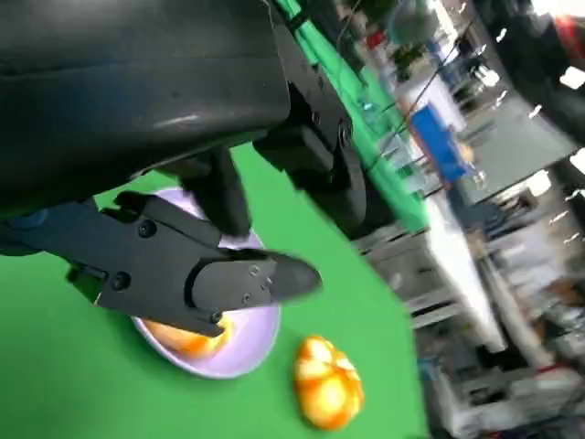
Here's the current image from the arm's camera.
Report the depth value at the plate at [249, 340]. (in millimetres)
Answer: 386 millimetres
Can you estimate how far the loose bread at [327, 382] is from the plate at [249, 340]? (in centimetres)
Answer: 10.4 centimetres
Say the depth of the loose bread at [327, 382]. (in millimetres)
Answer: 407 millimetres
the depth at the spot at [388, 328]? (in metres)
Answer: 0.717 metres
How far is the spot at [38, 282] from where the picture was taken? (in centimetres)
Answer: 25.4 centimetres
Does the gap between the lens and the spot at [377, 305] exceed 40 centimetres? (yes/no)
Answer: Yes
